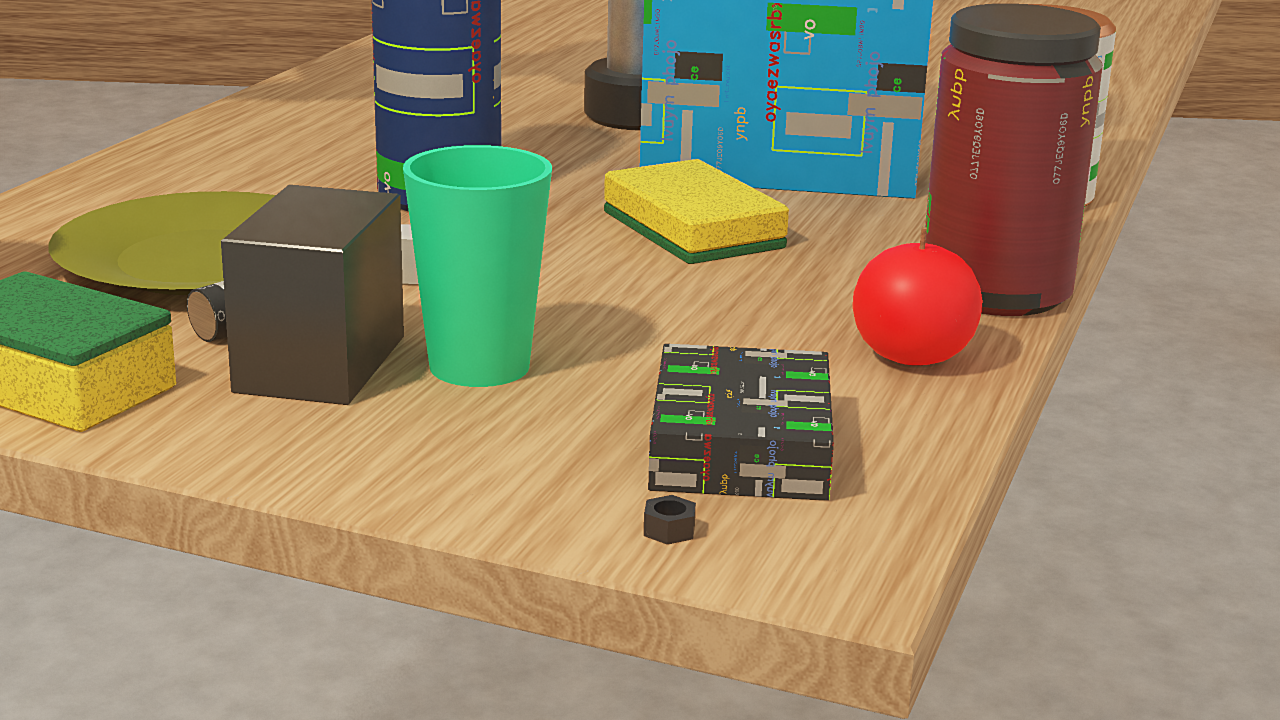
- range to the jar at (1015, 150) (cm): 89
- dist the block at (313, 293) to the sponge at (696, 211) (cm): 27
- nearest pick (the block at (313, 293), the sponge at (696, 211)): block
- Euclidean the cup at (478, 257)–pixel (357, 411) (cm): 9
